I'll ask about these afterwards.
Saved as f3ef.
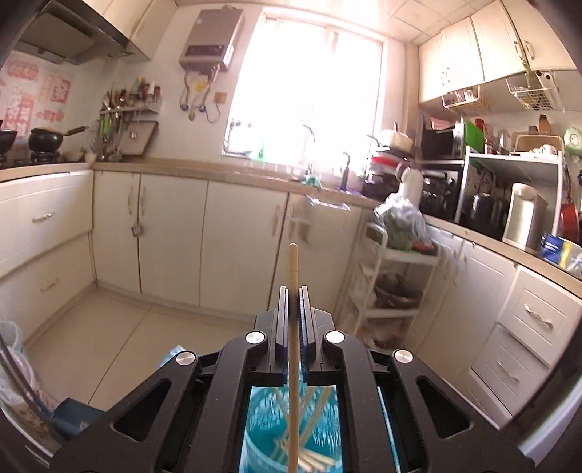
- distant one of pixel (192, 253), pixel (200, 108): Pixel (200, 108)
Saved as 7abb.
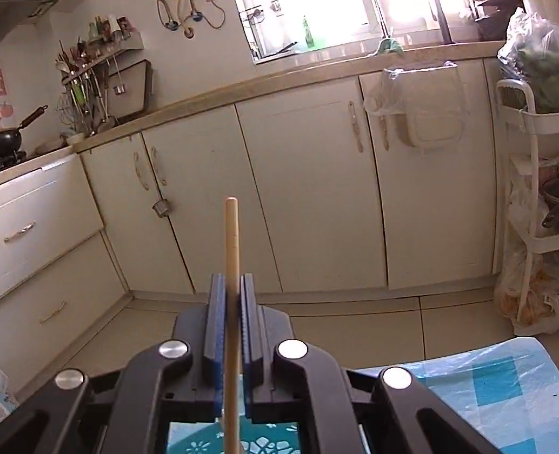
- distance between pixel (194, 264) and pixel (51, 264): 553 mm
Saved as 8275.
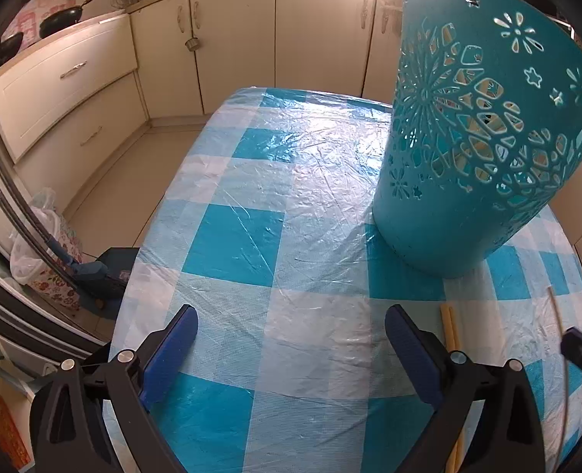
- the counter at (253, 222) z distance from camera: 153 mm
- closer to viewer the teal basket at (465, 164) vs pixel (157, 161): The teal basket at (465, 164)
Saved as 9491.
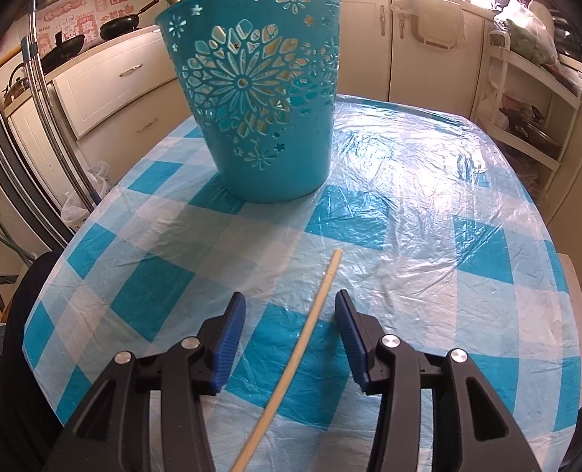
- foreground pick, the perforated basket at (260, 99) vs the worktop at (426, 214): The perforated basket
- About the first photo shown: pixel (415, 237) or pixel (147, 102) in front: Pixel (415, 237)
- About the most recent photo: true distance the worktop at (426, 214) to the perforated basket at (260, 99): 144 mm
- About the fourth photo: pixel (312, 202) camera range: 182 mm
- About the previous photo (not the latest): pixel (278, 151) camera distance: 201 mm
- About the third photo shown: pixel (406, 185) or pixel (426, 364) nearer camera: Pixel (426, 364)
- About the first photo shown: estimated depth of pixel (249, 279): 1074 mm
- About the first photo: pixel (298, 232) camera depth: 1019 mm
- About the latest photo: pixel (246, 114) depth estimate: 123 mm
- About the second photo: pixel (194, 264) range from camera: 1225 mm
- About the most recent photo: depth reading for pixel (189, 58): 94 mm
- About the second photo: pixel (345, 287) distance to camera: 1099 mm
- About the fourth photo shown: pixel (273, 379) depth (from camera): 102 mm
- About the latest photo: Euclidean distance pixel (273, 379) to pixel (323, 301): 51 mm
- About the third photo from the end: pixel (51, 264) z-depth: 1001 mm
